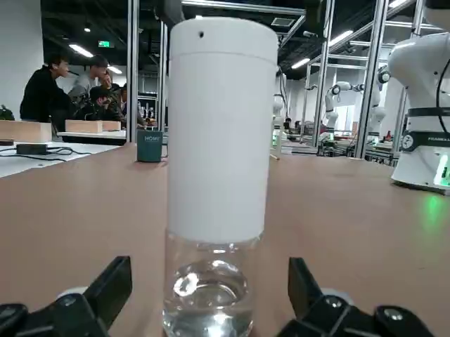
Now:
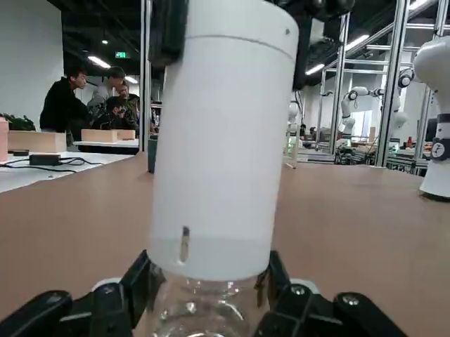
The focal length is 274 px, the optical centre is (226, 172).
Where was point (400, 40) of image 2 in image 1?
[379, 37]
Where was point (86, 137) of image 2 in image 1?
[71, 128]
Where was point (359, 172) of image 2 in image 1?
[338, 163]
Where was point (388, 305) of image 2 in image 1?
[350, 266]
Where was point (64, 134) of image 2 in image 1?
[49, 124]
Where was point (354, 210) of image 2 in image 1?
[330, 196]
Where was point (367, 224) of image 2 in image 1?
[341, 207]
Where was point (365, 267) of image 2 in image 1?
[335, 240]
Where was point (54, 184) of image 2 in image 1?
[46, 172]
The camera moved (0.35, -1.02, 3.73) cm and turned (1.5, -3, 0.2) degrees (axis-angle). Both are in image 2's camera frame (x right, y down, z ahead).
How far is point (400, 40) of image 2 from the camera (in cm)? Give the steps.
In image 1: (379, 37)
Lens distortion: small
Without the rotation = (379, 37) rotated by (-1.5, 3, -0.2) degrees = (396, 41)
Disparity in x = 396 - 400 = -4 px, too small to triangulate
Depth ≈ 129.1 cm
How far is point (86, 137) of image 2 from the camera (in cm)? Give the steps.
In image 1: (71, 128)
Lens distortion: small
Without the rotation = (71, 128) rotated by (-1.5, 3, -0.2) degrees = (90, 137)
Disparity in x = 90 - 86 = 4 px, too small to triangulate
Depth ≈ 219.2 cm
